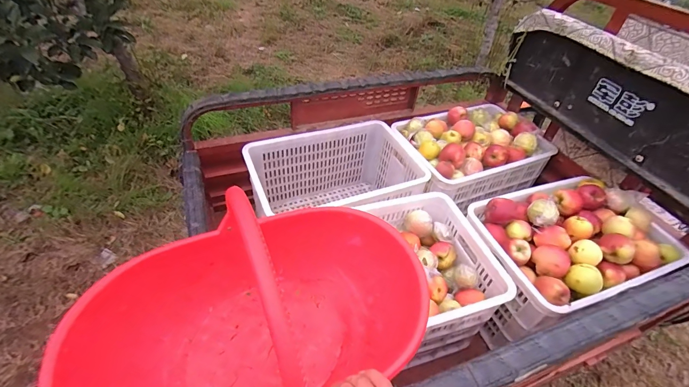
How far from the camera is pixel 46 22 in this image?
123.9cm

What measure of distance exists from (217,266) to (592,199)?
3.344 ft

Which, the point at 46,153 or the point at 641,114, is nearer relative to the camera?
the point at 641,114

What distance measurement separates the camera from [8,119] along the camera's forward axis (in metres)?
1.97

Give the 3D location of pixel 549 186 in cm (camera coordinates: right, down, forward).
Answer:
(62.5, -2.2, 101.2)

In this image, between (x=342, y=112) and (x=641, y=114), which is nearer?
(x=641, y=114)

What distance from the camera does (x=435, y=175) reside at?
101.6 cm

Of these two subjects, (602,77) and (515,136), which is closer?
(602,77)

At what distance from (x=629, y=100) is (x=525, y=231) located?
458 mm

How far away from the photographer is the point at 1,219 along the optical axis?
1675mm

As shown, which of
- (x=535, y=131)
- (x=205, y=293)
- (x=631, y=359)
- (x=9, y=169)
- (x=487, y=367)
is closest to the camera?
(x=487, y=367)

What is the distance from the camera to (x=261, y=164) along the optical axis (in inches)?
43.86

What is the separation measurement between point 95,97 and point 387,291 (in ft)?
7.53

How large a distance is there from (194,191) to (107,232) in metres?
1.17

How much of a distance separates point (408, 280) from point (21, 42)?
1.44 m

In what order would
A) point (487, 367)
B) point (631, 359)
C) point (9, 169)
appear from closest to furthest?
point (487, 367) < point (631, 359) < point (9, 169)

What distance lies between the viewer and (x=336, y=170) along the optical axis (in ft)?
4.20

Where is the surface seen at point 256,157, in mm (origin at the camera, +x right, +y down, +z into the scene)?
(-287, -118, 1085)

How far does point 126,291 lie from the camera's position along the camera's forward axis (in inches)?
20.06

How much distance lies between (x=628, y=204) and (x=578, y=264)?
1.057 ft

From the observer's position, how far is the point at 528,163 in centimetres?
112.7

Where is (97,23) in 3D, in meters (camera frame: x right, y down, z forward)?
(-1.001, -0.688, 1.344)

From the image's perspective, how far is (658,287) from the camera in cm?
61.4
